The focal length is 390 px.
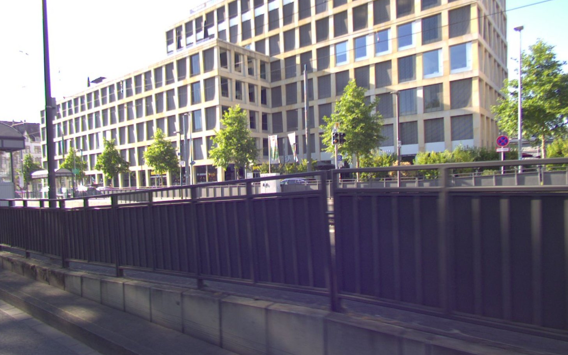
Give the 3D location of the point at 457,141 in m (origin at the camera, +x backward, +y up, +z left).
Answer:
(-43.66, 3.73, -18.52)

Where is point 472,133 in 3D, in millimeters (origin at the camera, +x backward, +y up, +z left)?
(-42676, 4423, -19614)

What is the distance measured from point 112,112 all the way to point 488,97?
56.3 m

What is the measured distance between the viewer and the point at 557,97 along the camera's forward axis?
2330 cm

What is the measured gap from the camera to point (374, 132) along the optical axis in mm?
31753

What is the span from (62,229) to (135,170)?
59.9 metres

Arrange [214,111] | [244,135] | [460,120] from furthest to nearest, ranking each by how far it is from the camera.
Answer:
[214,111]
[460,120]
[244,135]

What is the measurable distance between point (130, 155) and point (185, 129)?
22.6 m

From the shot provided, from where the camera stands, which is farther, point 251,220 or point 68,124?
point 68,124

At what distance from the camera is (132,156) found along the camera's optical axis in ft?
203

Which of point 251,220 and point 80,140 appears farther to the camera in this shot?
point 80,140

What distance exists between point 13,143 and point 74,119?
72.0 m

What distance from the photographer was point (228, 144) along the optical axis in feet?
132

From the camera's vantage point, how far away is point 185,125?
1765 inches

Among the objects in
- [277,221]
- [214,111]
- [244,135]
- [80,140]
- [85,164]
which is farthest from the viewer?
[80,140]

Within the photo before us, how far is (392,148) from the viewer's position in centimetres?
4778

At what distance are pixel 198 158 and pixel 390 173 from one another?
2671cm

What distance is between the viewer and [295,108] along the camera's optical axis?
55.6 meters

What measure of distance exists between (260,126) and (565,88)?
126ft

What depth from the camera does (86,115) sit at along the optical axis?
230ft

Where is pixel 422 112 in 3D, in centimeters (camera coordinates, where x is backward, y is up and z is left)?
(-4556, 705, -1548)

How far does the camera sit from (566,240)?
196cm

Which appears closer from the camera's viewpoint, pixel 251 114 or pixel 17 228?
pixel 17 228
